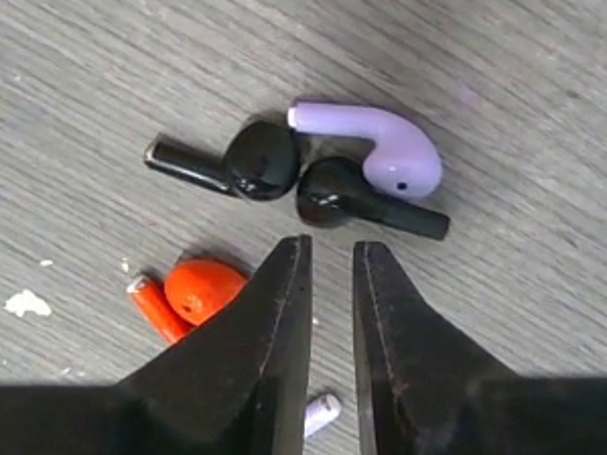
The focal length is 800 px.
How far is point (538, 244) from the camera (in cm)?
17.2
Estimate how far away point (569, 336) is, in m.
0.180
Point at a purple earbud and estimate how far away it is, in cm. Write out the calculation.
Pixel: (405, 169)
Opposite edges: (323, 104), (437, 186)
Apparent span = √((437 − 323)² + (186 − 104)²) = 140 px
True span ≈ 2.8 cm
Depth = focal length × true span ÷ apparent span = 800 × 2.8 ÷ 140 = 16.0 cm
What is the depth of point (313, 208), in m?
0.164
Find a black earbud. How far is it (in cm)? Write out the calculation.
Pixel: (256, 169)
Opposite edges: (145, 160), (299, 160)
Apparent span = 299 − 145 = 154 px
True span ≈ 3.3 cm
Depth = focal length × true span ÷ apparent span = 800 × 3.3 ÷ 154 = 17.1 cm
